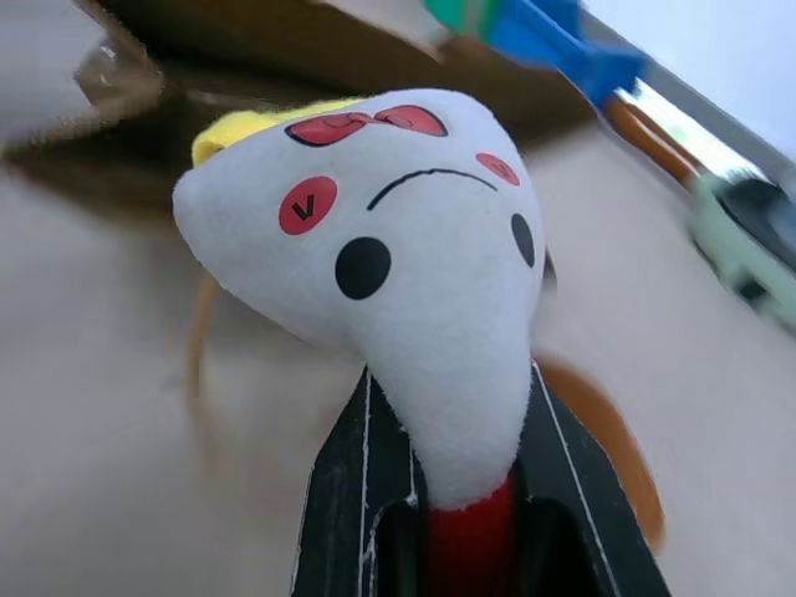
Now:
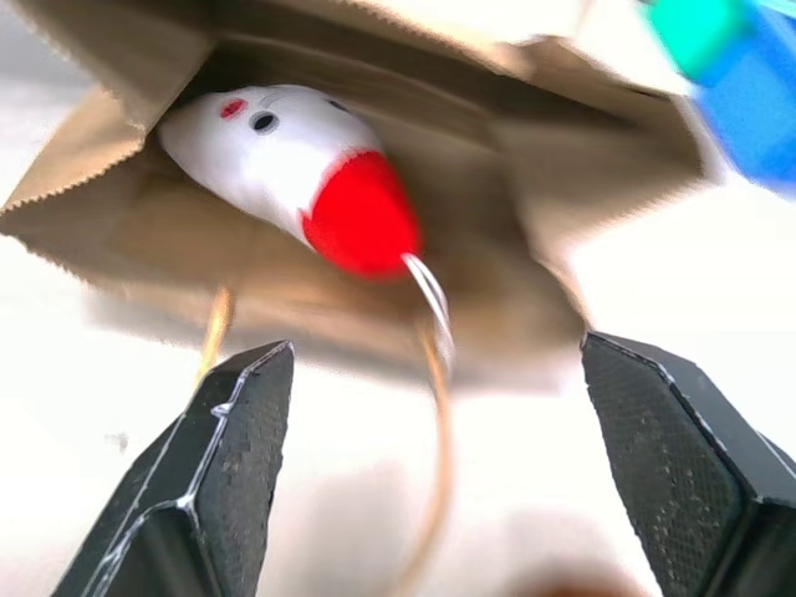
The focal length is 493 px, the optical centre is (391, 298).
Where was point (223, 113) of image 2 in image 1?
moved
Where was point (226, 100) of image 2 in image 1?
moved
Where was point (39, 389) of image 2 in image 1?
[85, 358]
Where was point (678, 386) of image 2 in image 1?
on the gripper
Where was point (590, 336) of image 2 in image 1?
on the gripper
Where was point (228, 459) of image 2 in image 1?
on the gripper
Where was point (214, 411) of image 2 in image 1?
on the gripper
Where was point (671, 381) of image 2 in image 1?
on the gripper
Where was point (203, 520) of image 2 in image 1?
on the gripper
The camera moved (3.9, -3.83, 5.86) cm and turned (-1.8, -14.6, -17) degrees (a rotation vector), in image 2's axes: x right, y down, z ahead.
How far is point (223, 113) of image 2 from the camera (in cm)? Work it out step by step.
In image 1: it moved, so can't triangulate
Depth by eye ≈ 16.3 cm
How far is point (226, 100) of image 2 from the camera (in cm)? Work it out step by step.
In image 1: it moved, so can't triangulate
Depth by eye ≈ 16.5 cm
